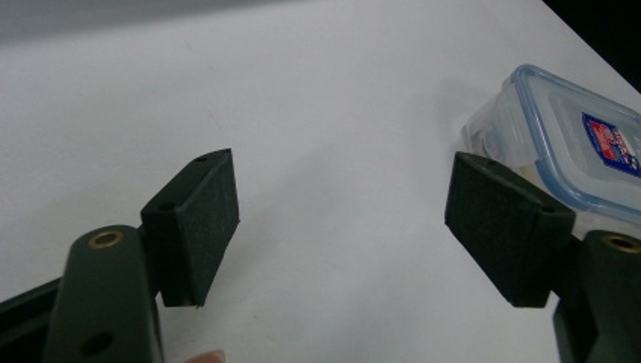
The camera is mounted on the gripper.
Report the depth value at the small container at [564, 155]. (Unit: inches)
That's 6.3 inches.
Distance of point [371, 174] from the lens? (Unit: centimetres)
Point [371, 174] sits about 17.6 centimetres away.
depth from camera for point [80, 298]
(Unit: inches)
Depth: 2.1 inches.
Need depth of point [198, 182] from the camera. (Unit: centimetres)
Roughly 8.0 centimetres.
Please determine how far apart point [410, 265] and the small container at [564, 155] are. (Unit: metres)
That's roughly 0.093 metres.
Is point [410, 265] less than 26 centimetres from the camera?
yes
